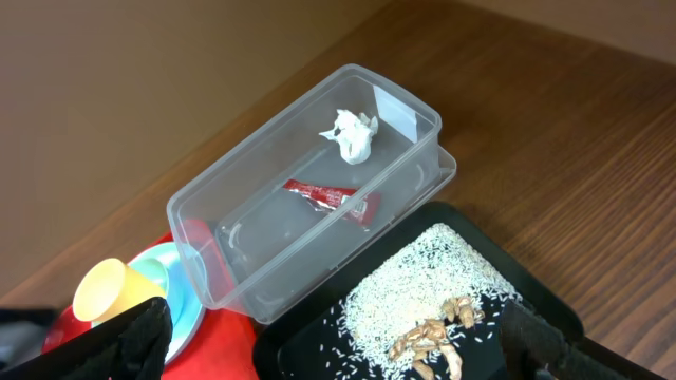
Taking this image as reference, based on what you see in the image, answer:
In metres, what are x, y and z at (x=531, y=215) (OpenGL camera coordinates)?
(0.218, -0.030, -0.376)

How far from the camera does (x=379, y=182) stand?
0.346m

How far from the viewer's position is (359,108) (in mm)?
506

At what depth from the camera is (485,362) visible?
1.038ft

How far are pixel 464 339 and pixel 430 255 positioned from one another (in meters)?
0.092

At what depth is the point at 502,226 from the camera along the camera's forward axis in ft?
1.252

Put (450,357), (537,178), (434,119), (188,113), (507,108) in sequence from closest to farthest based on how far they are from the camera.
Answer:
(450,357) < (434,119) < (537,178) < (507,108) < (188,113)

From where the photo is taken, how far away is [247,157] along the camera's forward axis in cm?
46.4

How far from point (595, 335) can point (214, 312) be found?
0.414m

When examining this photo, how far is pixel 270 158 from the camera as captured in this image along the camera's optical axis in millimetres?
489

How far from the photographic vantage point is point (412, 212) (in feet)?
1.290

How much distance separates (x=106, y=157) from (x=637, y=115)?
0.767 m

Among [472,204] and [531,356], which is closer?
[531,356]

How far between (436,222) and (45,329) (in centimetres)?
59.9

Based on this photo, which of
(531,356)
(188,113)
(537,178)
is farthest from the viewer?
(188,113)

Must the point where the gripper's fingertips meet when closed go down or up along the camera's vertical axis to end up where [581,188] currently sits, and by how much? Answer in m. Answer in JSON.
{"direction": "up", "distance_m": 0.036}

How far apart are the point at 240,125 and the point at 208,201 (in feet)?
0.736

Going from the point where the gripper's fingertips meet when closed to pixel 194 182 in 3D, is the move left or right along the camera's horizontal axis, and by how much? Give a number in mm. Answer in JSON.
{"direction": "left", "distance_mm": 181}

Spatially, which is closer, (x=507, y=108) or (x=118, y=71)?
(x=507, y=108)

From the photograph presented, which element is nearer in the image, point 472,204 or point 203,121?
point 472,204

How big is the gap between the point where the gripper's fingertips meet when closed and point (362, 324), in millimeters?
300

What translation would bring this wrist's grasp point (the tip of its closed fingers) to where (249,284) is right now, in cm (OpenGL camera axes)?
(-8.3, -5.8, -23.9)

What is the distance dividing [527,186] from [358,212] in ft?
0.663

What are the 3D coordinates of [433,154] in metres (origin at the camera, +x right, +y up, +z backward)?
(0.109, 0.038, -0.379)

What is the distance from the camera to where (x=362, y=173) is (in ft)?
1.576

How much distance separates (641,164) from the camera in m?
0.367

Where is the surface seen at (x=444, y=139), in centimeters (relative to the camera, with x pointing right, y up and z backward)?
(15.1, 6.8, -47.2)
